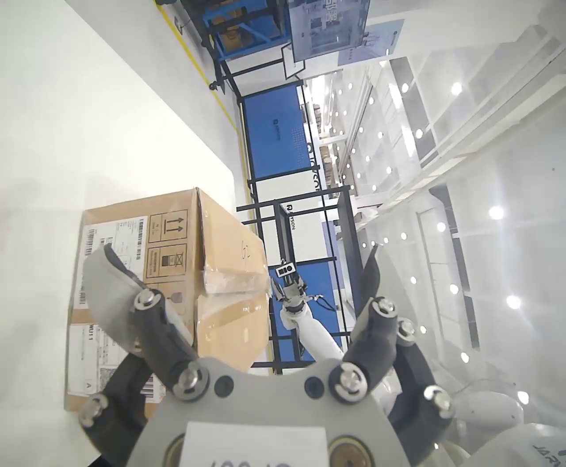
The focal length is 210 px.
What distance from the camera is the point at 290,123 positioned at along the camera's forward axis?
342.6 centimetres

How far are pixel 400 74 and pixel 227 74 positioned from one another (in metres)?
3.20

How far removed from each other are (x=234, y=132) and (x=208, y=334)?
136.15 inches

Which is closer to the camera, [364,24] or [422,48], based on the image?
[364,24]

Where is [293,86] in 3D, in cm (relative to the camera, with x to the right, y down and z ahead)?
(38.6, -253.9, 348.0)

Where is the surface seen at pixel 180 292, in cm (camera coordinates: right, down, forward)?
(-8.7, 5.4, 20.4)

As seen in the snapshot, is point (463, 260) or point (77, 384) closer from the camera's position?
point (77, 384)

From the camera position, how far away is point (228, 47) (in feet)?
9.07

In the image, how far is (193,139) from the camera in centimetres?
58.7

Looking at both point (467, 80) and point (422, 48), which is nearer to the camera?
point (422, 48)

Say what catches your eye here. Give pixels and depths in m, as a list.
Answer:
- tape [229, 280]: 0.275 m

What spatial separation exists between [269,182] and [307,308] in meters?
2.95

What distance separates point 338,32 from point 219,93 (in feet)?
5.16

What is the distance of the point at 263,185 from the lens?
3445mm

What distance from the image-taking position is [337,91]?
4.13m

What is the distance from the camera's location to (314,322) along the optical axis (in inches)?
27.40

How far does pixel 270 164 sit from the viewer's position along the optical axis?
344.0 cm

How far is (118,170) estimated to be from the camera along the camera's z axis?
12.65 inches
